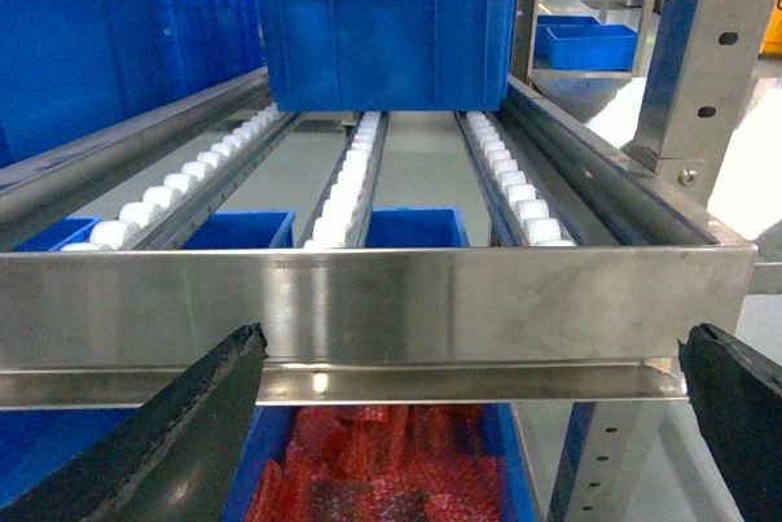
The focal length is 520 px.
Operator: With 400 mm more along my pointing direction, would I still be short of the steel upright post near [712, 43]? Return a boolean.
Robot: false
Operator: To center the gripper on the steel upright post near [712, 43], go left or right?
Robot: right
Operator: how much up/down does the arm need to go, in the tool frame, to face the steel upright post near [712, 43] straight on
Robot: up by 4 mm
